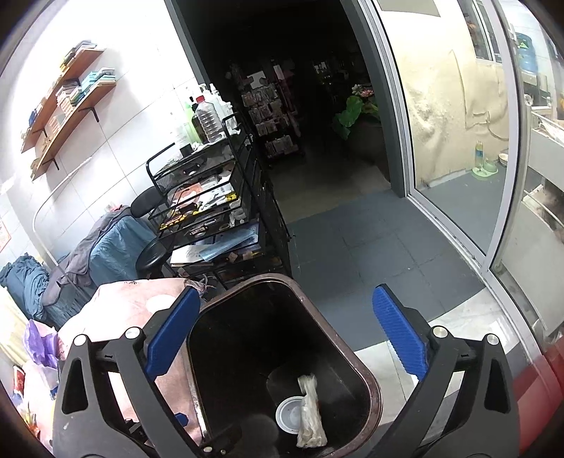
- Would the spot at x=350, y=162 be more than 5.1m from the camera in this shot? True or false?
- False.
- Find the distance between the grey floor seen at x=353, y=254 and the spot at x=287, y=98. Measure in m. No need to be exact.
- Approximately 2.6m.
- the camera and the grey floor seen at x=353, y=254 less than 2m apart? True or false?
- True.
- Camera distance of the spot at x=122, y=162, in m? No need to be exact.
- Somewhere near 1.1m.
